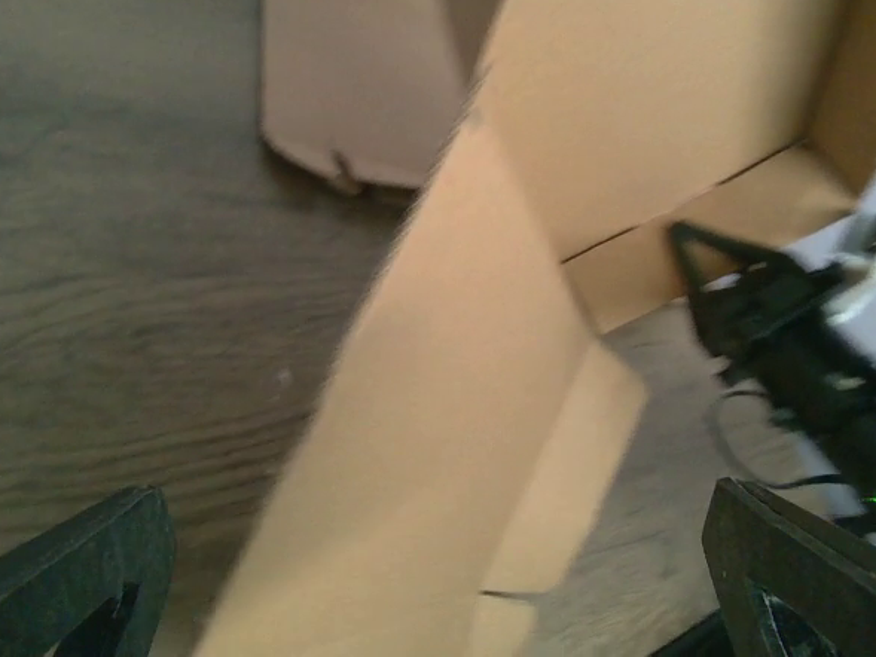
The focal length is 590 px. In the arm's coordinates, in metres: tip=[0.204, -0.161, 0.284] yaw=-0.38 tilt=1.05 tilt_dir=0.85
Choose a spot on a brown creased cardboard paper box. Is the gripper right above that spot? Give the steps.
Brown creased cardboard paper box: at (719, 85)
Going straight down, the gripper lands at: (269, 571)
Error right in the picture ~ 0.185 m
Error up in the picture ~ 0.235 m
Picture right, in the arm's axes = (cos(yaw), sin(yaw)) = (cos(-0.38), sin(-0.38)) = (0.929, -0.371)
Picture up, in the arm's axes = (-sin(yaw), cos(yaw)) = (0.371, 0.929)
Move = error right * picture right + error up * picture up = 0.185 * (0.929, -0.371) + 0.235 * (0.371, 0.929) = (0.259, 0.150) m
New position = tip + move = (0.204, -0.161) + (0.259, 0.150) = (0.463, -0.011) m
Length of the move = sqrt(0.259**2 + 0.150**2) = 0.299 m
Lined up (within 0.02 m)? 0.299 >= 0.02, so no
